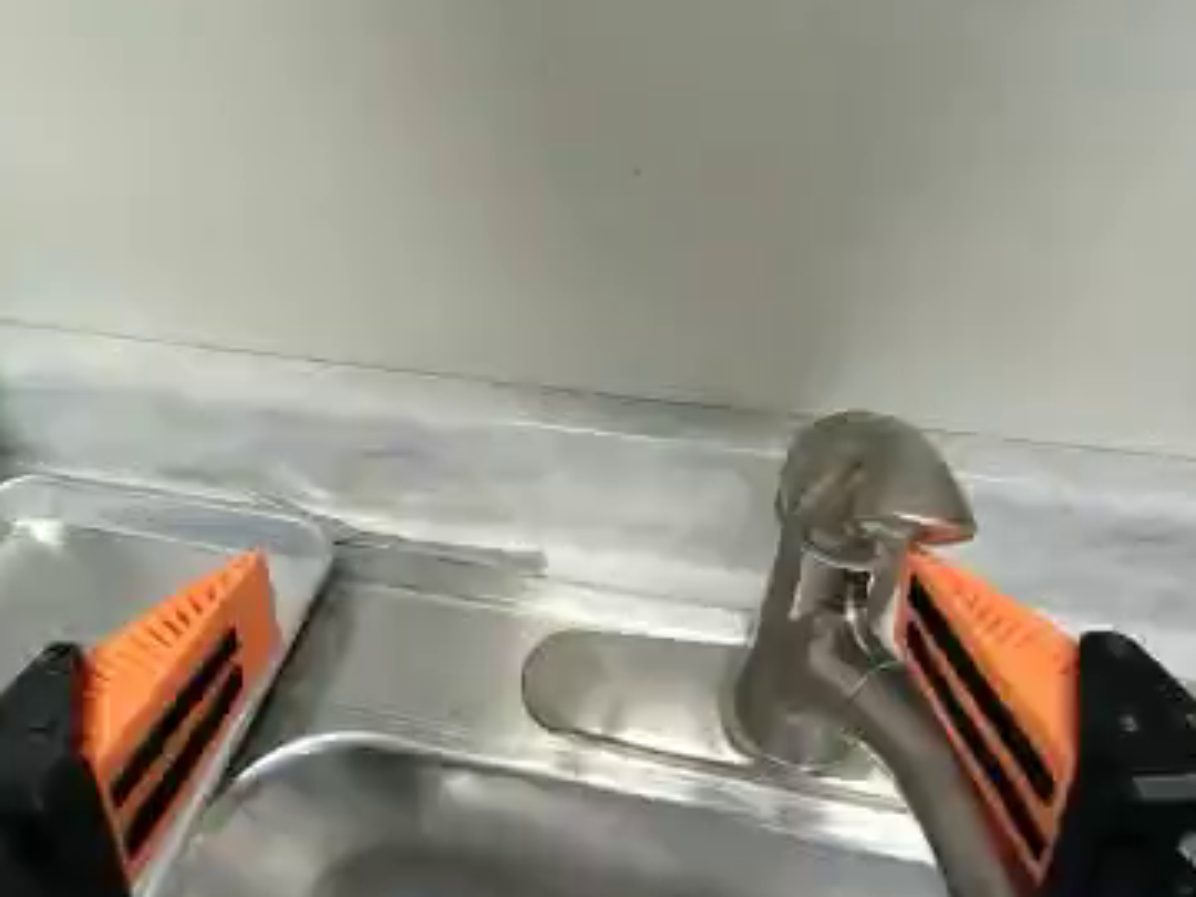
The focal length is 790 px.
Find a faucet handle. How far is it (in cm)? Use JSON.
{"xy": [868, 490], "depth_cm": 23.5}
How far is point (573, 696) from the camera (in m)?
0.390
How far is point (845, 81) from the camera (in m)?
0.277
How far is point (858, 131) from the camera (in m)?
0.288
